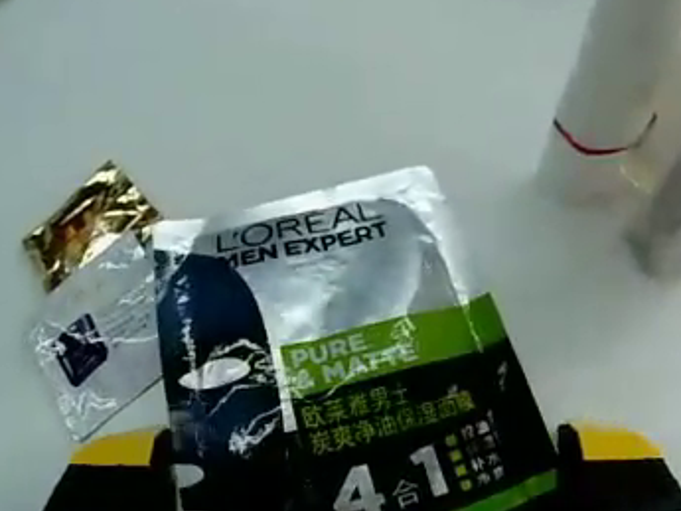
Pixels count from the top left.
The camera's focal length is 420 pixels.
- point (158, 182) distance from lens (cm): 18.3
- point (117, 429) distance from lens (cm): 12.1
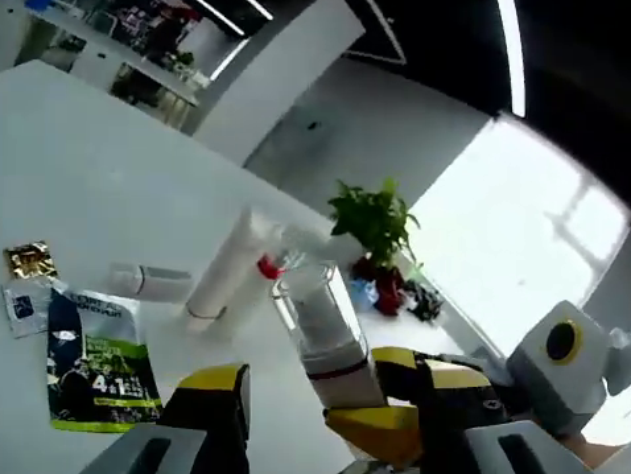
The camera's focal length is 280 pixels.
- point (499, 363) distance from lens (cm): 15.6
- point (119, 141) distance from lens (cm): 54.9
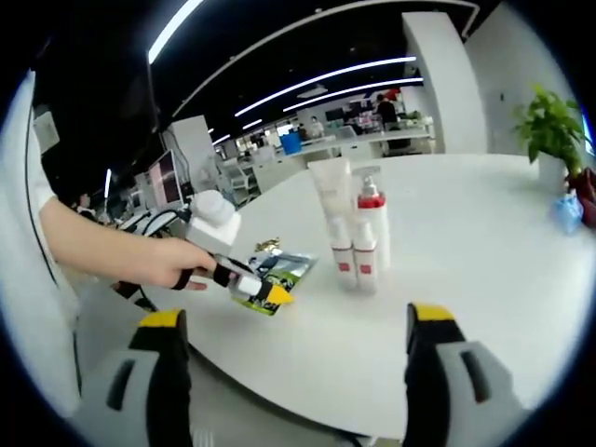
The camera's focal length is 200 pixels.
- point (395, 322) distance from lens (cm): 20.1
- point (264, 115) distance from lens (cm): 515.3
